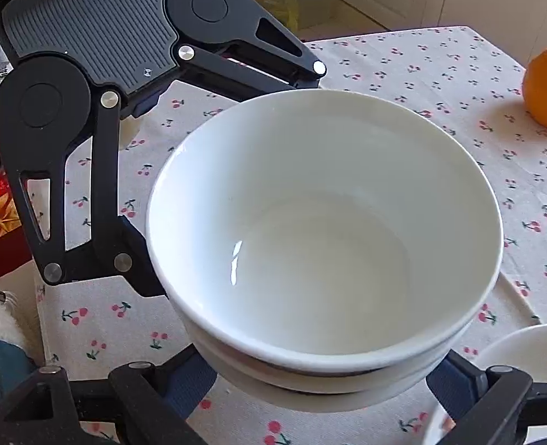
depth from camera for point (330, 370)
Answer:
8.3 centimetres
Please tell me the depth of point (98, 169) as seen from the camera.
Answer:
14.4 centimetres
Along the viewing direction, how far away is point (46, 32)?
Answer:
13.4 centimetres
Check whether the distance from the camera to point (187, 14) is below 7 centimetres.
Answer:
Nope
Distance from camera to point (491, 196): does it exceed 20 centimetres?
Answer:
Nope
